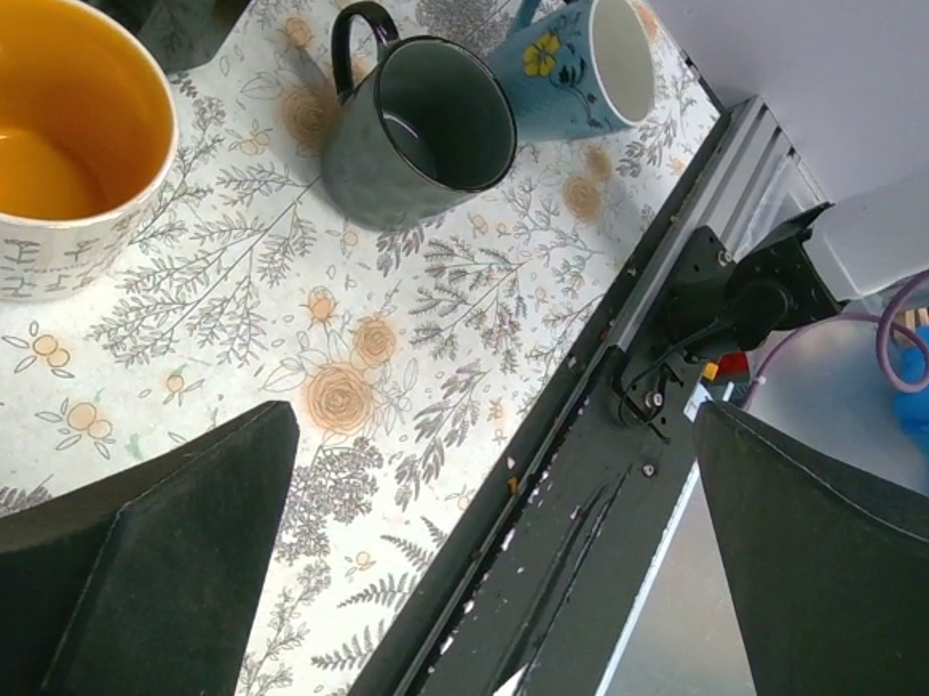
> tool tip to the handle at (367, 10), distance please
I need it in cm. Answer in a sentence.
It's 29.2 centimetres.
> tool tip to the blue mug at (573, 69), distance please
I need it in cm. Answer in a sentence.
It's 29.0 centimetres.
